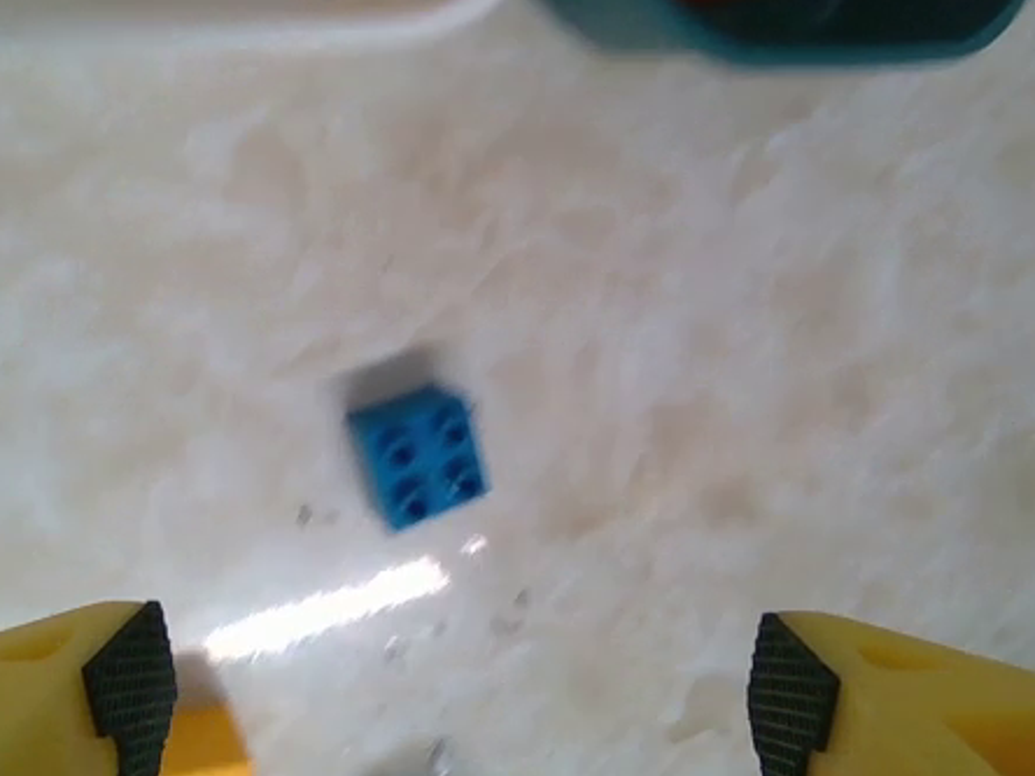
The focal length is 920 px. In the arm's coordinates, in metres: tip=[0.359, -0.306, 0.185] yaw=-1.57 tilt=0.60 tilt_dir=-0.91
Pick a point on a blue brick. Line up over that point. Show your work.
Blue brick: pixel (418, 455)
Going straight down, the gripper lands at: (162, 389)
Offset right in the image ~ 0.063 m
Offset up in the image ~ -0.020 m
Image right, in the arm's axes = (cos(yaw), sin(yaw)) = (cos(-1.57), sin(-1.57)) = (0.001, -1.000)
Image up, in the arm's axes = (-sin(yaw), cos(yaw)) = (1.000, 0.001)
Move = offset right * image right + offset up * image up = 0.063 * (0.001, -1.000) + (-0.020) * (1.000, 0.001) = (-0.020, -0.063) m
Goal = tip + move = (0.359, -0.306) + (-0.020, -0.063) = (0.339, -0.369) m
Length of the move = sqrt((-0.020)**2 + (-0.063)**2) = 0.066 m
Lined up before moving (within 0.02 m)? 0.066 >= 0.02, so no
